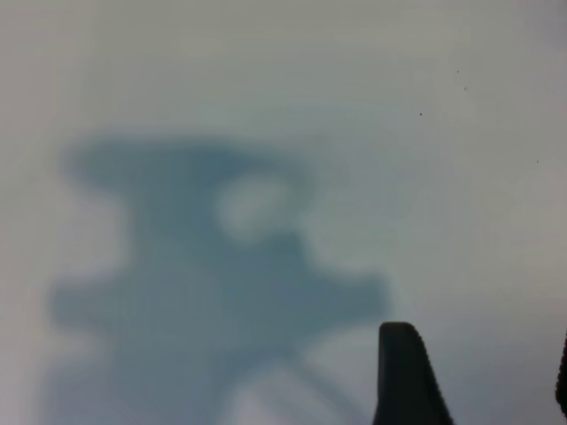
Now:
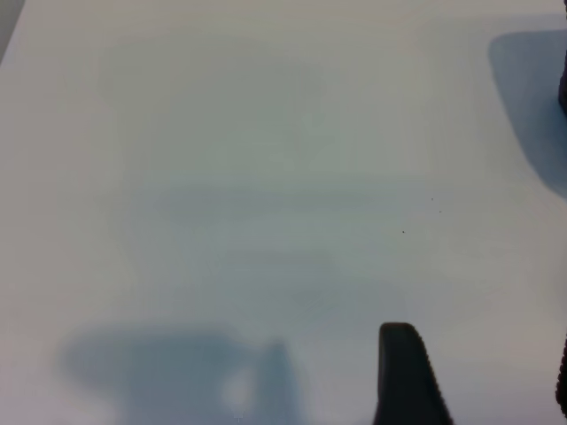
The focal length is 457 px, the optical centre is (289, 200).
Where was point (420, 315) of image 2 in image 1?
[438, 249]
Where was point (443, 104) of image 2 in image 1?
out of view
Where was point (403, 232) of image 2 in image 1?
[427, 151]
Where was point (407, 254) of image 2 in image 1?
[430, 178]
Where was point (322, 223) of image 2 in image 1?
[332, 140]
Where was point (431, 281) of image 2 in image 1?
[455, 210]
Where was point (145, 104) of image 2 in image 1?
out of view
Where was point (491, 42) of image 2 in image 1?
out of view
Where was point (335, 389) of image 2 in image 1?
[341, 328]
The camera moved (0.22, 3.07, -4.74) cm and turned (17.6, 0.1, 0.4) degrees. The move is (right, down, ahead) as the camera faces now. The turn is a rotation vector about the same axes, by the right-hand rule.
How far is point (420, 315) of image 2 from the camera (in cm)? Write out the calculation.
Same point in image 1: (438, 249)
Lens distortion: small
With the camera's turn undone = (438, 249) rotated by (-17.6, -0.1, -0.4) degrees = (451, 400)
Parallax in y = 400 - 315 = 85 px
Pixels from centre = 400 - 200 = 200 px
Depth = (focal length * move down - pixels from centre * move ahead) / parallax = (457 * 3.07 - 200 * (-4.74)) / 85 = (1402.99 - (-948)) / 85 = 2350.99 / 85 = 27.7 cm
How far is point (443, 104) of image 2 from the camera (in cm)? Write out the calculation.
Same point in image 1: out of view, so can't triangulate
Depth by eye ~ 36.7 cm
